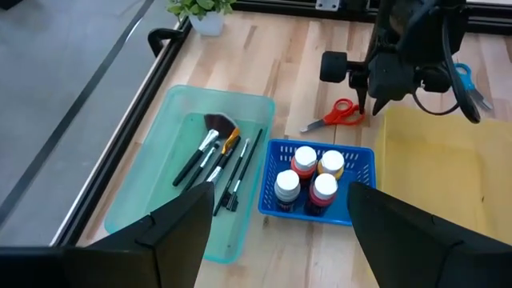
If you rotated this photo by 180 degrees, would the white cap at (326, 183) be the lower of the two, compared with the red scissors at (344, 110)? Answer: no
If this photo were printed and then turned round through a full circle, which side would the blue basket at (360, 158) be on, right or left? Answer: right
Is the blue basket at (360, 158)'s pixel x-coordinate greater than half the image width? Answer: yes
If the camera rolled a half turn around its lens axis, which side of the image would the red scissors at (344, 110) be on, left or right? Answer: left
